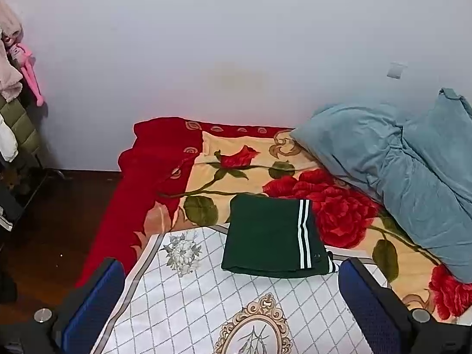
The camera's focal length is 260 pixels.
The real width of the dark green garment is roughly 32.9 centimeters.
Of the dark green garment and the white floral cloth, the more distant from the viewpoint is the dark green garment.
